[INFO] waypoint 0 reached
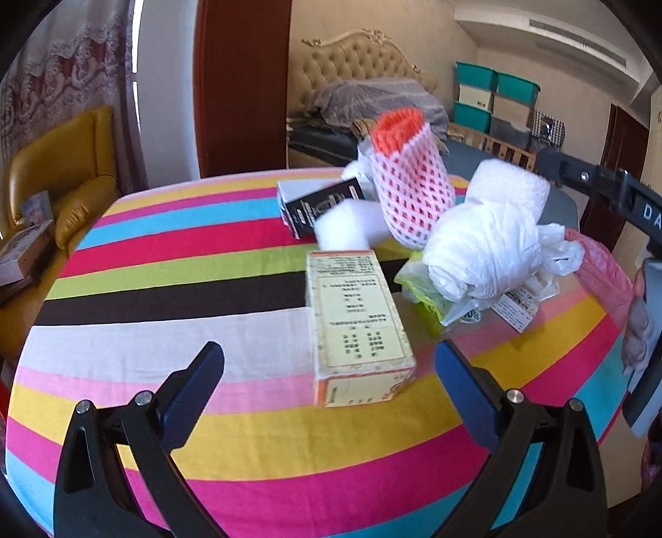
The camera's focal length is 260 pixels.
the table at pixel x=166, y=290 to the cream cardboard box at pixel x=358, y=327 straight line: 19.3 cm
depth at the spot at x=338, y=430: 13.7 cm
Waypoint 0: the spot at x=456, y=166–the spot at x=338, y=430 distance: 136.7 cm
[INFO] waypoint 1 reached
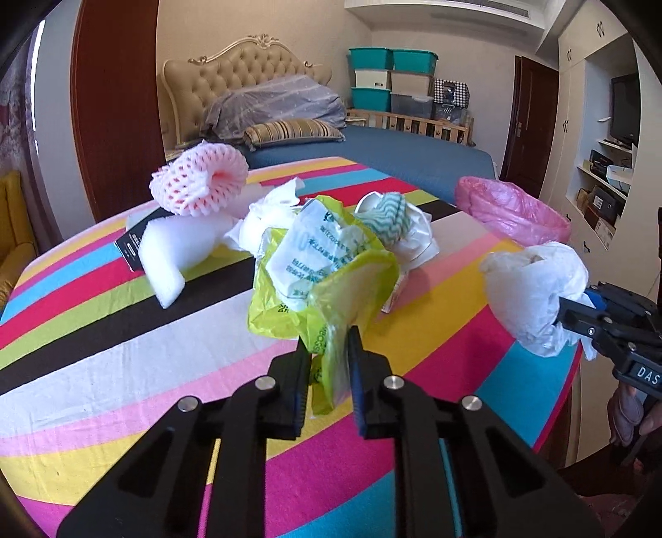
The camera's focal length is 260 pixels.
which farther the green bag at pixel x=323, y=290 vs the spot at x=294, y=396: the green bag at pixel x=323, y=290
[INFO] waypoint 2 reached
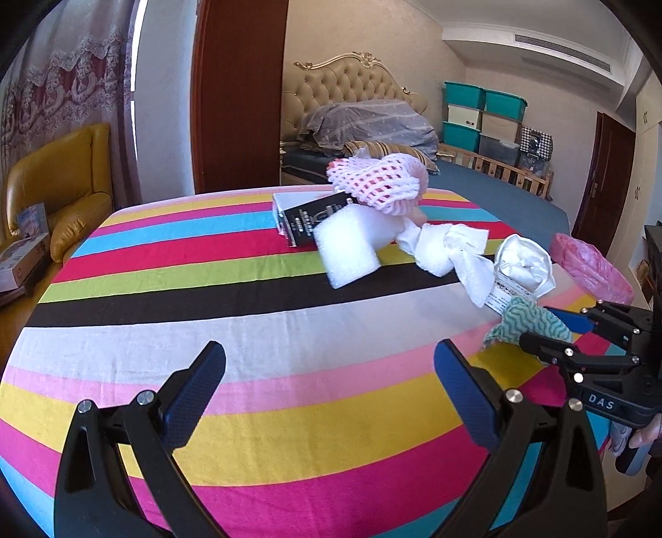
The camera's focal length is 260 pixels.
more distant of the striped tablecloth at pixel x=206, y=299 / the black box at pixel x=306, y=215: the black box
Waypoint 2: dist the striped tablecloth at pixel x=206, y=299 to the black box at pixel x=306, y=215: 12.9 cm
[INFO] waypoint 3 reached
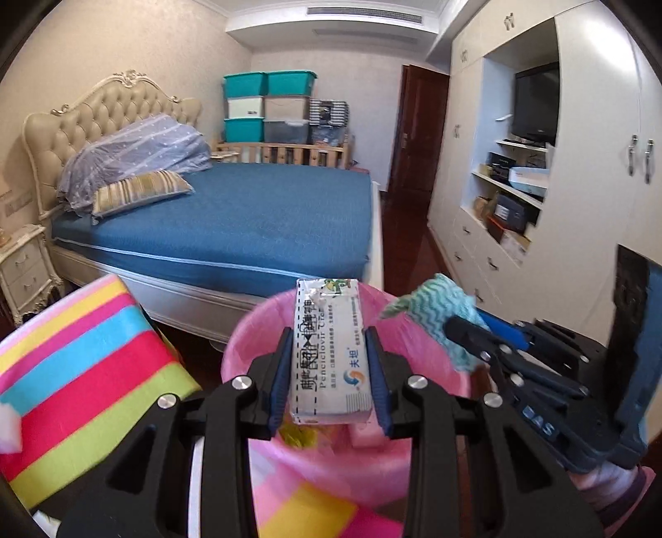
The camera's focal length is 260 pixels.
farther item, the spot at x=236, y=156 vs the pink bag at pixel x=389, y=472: the spot at x=236, y=156
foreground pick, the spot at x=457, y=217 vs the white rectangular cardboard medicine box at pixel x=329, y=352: the white rectangular cardboard medicine box at pixel x=329, y=352
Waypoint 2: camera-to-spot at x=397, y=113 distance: 176.3 cm
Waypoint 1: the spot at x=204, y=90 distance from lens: 139.5 cm
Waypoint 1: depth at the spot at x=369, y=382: 8.1 cm
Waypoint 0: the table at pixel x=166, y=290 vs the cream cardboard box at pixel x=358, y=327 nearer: the cream cardboard box
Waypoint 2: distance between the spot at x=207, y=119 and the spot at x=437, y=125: 344.8 cm
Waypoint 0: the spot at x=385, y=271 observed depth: 25.3 cm
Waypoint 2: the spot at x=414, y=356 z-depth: 17.4 cm
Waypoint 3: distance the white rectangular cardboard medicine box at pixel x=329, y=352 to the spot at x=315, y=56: 423.3 cm
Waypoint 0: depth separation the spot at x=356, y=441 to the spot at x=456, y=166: 101.3 cm
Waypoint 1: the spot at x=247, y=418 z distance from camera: 6.1 cm
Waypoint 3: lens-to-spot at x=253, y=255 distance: 70.7 cm
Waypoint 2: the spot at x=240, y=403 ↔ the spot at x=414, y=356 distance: 12.4 cm
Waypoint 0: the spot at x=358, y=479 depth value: 11.2 cm
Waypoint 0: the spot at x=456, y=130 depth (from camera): 284.8 cm
